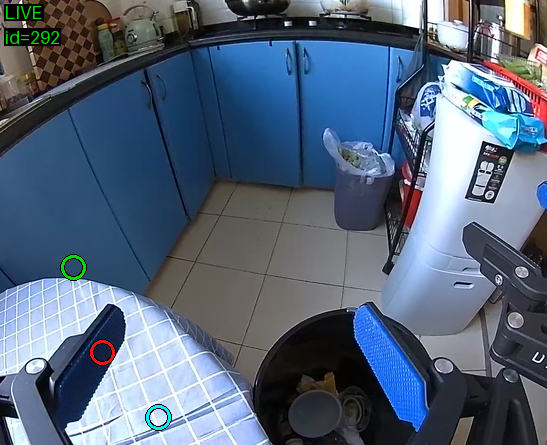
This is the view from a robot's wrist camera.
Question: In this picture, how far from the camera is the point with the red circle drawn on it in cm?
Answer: The point with the red circle drawn on it sits about 8 cm away.

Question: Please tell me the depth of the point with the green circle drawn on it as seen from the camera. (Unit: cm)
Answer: Roughly 61 cm from the viewpoint.

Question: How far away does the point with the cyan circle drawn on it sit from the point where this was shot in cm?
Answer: Close to 19 cm.

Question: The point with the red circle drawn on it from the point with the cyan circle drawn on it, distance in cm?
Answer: It's about 17 cm.

